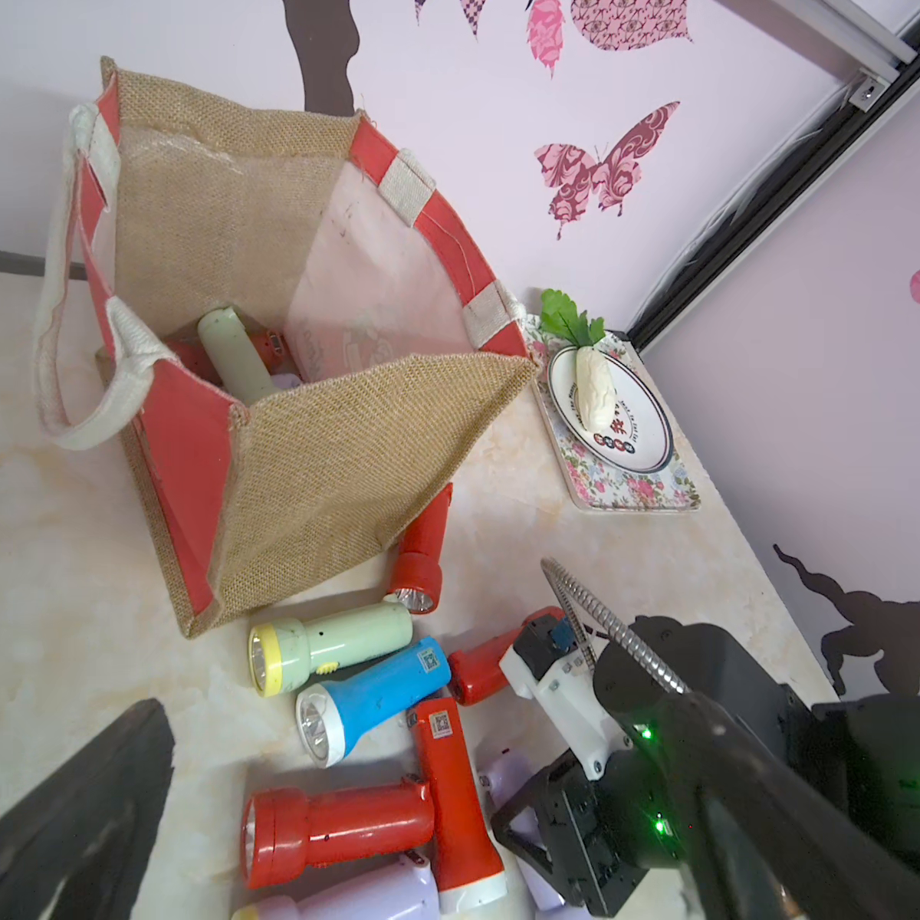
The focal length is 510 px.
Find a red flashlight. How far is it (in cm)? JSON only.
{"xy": [300, 832], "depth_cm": 30.0}
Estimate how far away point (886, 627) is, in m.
0.639
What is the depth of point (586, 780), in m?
0.317
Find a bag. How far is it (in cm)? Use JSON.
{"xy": [264, 212], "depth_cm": 38.3}
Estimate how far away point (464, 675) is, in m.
0.403
